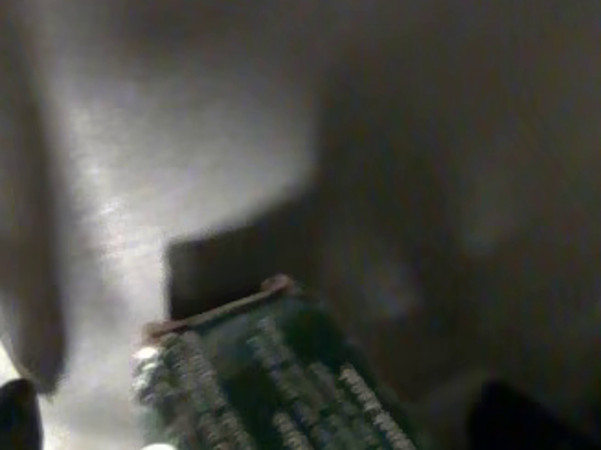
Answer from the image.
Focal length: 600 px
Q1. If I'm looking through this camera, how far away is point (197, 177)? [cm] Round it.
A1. ~8 cm.

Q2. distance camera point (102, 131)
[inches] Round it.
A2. ~3 in.

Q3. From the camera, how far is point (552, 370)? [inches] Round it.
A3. ~7 in.

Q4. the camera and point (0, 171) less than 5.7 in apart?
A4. Yep.

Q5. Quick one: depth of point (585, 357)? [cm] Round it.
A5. ~17 cm.

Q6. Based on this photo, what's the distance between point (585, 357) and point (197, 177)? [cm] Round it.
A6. ~13 cm.

